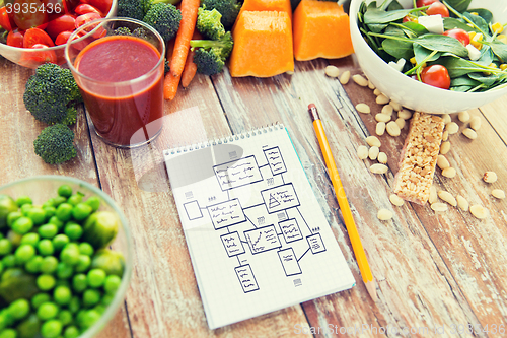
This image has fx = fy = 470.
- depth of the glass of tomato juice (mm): 364
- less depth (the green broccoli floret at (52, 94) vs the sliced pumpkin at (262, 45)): green broccoli floret
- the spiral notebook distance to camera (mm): 380
